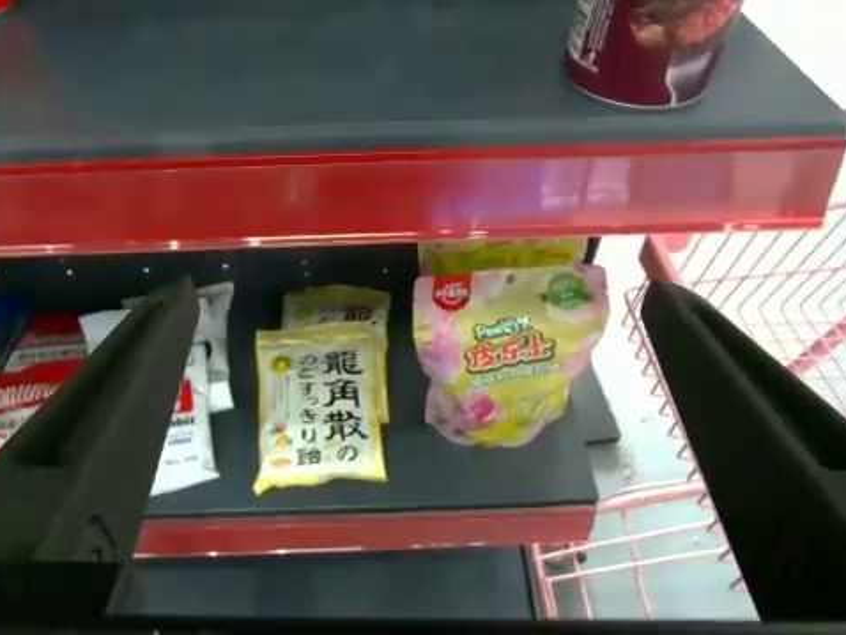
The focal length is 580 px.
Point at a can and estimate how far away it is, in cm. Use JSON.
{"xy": [645, 41], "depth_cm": 28.0}
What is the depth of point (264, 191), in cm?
28.3
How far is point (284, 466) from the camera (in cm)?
61.0
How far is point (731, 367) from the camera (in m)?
0.095
